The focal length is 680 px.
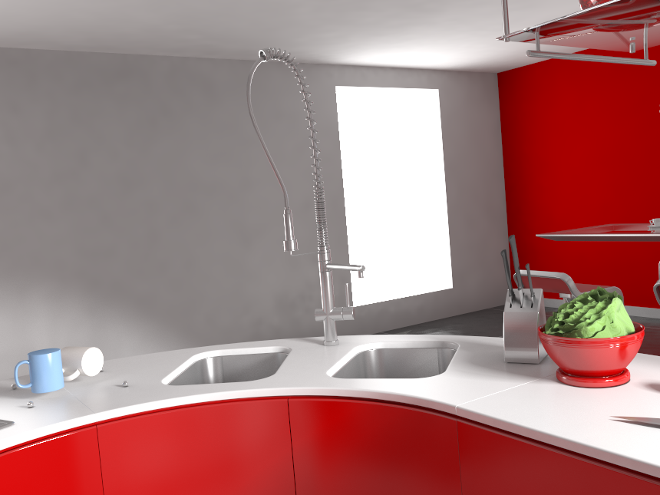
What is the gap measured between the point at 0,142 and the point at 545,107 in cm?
514

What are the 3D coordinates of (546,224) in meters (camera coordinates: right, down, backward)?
(2.31, -0.25, -7.23)

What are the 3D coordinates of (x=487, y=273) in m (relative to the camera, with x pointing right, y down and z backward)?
(1.75, 0.29, -7.52)

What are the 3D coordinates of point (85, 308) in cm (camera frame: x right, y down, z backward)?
(-185, 46, -518)

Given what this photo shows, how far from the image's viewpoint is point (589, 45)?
1480 mm

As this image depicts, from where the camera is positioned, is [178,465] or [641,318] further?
[641,318]

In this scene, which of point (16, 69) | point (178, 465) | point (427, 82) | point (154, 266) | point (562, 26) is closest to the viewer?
point (562, 26)

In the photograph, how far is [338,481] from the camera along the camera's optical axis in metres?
1.67

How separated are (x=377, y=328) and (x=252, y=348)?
457 cm

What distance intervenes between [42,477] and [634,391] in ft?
4.27

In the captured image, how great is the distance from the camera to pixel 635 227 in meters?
4.35

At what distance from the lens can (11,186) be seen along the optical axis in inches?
193

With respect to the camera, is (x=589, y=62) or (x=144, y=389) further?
(x=589, y=62)

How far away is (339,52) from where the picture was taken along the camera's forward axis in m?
5.87

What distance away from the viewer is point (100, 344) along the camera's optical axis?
524cm

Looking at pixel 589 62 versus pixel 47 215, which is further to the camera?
pixel 589 62

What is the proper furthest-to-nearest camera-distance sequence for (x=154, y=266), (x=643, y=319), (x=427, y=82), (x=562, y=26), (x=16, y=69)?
(x=427, y=82), (x=643, y=319), (x=154, y=266), (x=16, y=69), (x=562, y=26)

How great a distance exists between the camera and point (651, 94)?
6.08m

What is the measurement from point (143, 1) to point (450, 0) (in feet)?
6.51

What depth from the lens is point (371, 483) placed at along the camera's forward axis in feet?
5.35

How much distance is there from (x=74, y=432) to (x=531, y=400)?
40.5 inches

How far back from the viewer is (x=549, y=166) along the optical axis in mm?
7111

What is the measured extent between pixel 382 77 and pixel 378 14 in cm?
196
